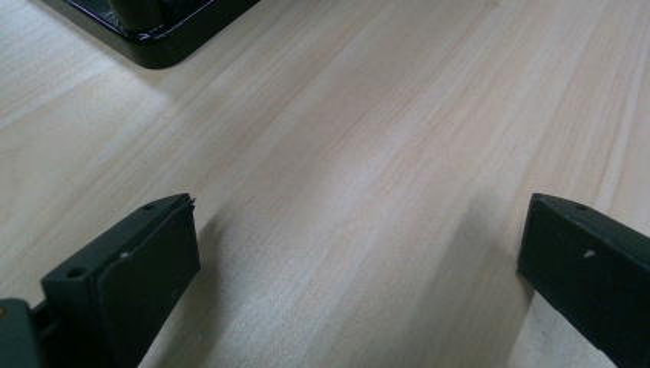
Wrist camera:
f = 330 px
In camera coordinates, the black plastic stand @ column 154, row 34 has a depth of 12.1 cm.
